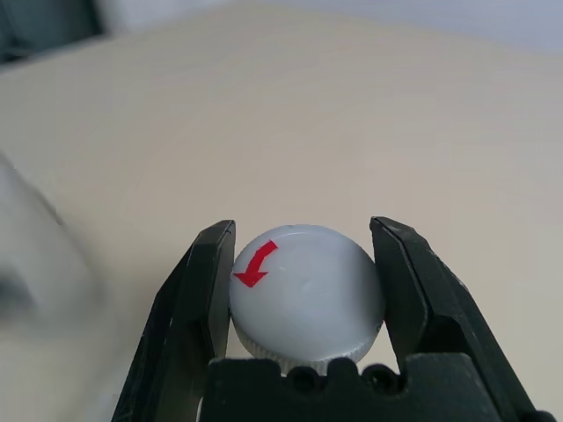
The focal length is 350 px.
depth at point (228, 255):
11.0cm
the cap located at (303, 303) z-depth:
10.0cm
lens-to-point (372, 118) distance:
50.3cm
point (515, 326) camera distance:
26.4cm
